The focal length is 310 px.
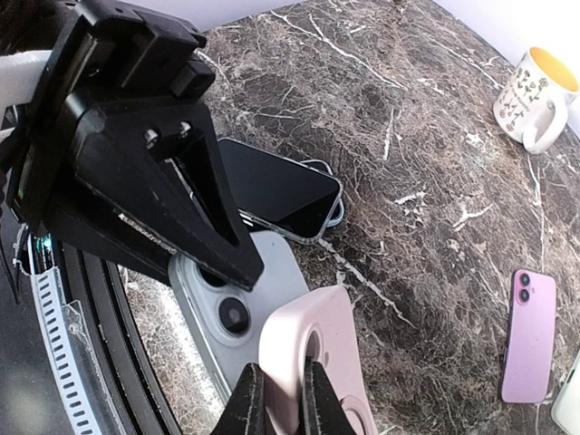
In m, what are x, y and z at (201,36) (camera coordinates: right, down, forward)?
(-0.032, -0.074, 0.109)

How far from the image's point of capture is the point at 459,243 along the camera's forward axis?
295mm

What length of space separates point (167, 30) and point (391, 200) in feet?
0.932

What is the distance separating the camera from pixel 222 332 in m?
0.098

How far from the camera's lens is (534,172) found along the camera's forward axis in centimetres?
32.6

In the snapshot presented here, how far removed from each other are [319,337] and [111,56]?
117 mm

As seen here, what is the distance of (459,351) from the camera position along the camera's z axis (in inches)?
9.93

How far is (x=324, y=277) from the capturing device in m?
0.290

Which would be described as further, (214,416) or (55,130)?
(214,416)

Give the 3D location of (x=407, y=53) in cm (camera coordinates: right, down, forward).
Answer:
(20.0, -26.2, 41.7)

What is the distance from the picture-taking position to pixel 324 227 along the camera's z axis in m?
0.283

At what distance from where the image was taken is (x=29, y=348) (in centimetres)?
26.1

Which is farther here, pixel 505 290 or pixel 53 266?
pixel 53 266

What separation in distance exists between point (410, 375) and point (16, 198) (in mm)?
316

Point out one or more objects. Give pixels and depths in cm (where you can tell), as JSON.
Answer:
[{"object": "clear case", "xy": [273, 190]}, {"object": "purple phone", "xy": [527, 336], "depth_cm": 24.2}, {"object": "pink case", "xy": [335, 344]}]

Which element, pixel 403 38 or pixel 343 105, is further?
pixel 403 38

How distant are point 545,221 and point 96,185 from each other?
44.8 centimetres

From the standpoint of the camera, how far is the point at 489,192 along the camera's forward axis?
317mm
